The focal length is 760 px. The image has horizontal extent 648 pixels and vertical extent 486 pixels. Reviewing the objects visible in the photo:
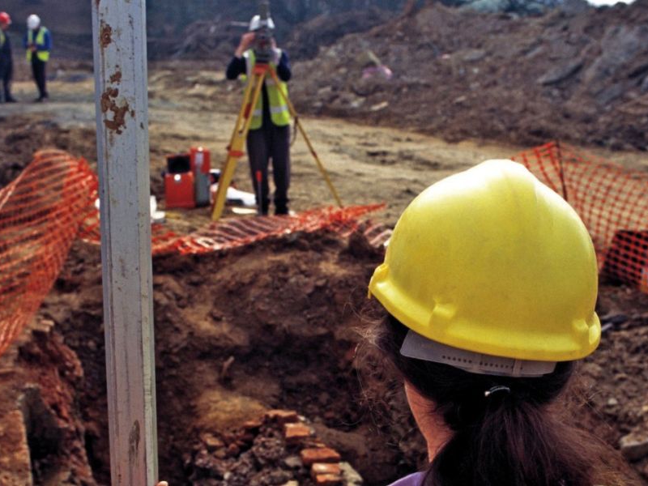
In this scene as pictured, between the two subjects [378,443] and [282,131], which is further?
[282,131]

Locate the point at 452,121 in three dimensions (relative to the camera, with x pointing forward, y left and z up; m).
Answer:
(13.63, -2.31, 2.19)

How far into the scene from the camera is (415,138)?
1304cm

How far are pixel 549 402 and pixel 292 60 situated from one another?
21850 millimetres

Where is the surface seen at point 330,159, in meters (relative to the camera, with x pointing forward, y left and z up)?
(10.97, -0.10, 1.20)

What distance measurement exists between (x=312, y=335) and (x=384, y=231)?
1.93 meters

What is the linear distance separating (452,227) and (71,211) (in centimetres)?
497

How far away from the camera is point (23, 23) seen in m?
26.3

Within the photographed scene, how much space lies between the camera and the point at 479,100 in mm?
14281

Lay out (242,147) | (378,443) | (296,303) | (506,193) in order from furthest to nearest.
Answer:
(242,147) → (296,303) → (378,443) → (506,193)

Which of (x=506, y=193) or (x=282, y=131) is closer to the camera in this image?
(x=506, y=193)

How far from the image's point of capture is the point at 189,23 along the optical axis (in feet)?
89.1

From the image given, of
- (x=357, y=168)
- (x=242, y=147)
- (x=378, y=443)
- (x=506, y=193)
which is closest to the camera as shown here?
(x=506, y=193)

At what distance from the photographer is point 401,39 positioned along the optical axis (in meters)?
18.7

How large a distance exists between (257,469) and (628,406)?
209cm

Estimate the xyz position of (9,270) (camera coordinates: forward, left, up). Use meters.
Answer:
(5.10, 2.08, -0.18)

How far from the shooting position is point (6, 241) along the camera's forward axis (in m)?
5.44

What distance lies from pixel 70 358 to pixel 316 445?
1.62m

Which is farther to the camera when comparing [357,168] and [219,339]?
[357,168]

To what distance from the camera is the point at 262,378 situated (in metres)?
4.63

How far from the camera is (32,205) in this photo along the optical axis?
650 centimetres

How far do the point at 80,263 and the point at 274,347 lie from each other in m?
1.57

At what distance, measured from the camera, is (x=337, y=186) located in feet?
30.4
